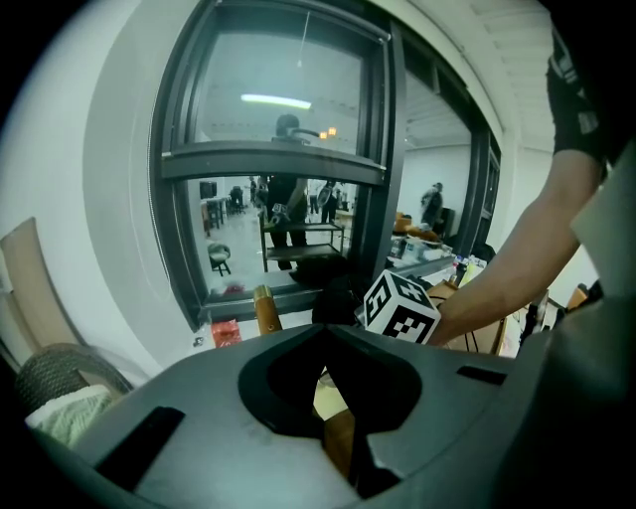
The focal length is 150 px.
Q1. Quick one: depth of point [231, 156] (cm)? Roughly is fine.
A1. I'd say 38 cm.

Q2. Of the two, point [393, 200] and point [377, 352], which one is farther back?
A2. Probably point [393, 200].

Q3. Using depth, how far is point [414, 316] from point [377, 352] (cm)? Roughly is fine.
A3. About 10 cm, straight-line.

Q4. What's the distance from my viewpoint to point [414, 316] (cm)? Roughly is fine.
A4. Estimated at 13 cm.

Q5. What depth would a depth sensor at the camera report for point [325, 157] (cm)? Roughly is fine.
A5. The depth is 49 cm.

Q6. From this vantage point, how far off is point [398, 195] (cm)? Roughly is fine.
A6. I'd estimate 63 cm.

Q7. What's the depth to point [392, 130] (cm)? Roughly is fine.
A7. Maybe 51 cm.

